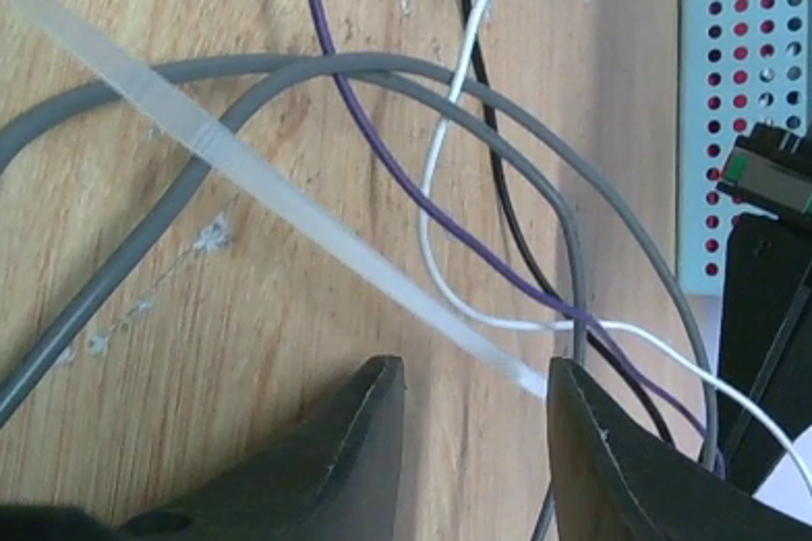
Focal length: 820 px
### how far is the hand from the pale straight strip at [141, 86] at the finger tips
75 mm.

